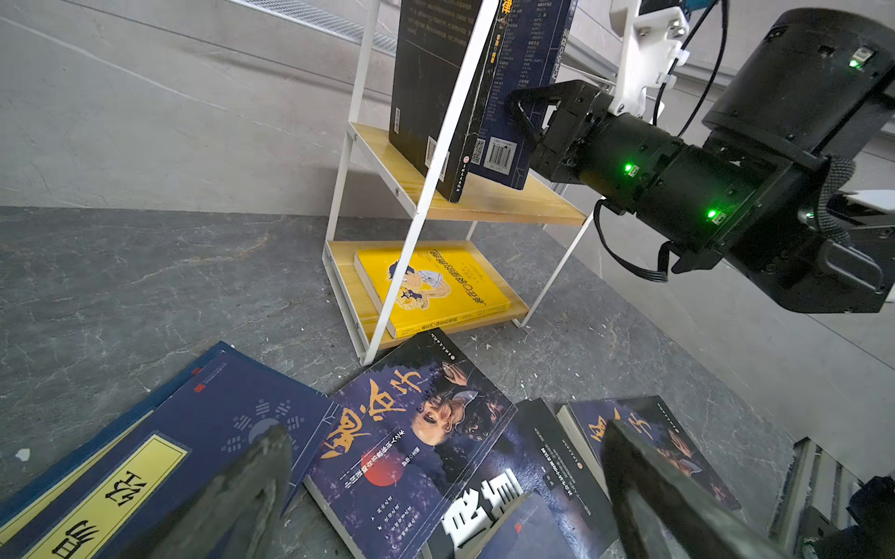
Input: Slicing the image top to bottom at a point between the navy book seen at (237, 397) and the dark book seen at (427, 416), would the navy book seen at (237, 397) be in the left or right half?
Output: left
Input: If a laser pointer's dot moved from the yellow book seen at (449, 292) to the navy book seen at (237, 397) on a screen displaying this picture, would it travel right or left?
Output: left
Input: For which would a laser rangefinder at the camera measure a shorter light flight time: the navy book seen at (237, 397) or the yellow book seen at (449, 292)?
Output: the navy book
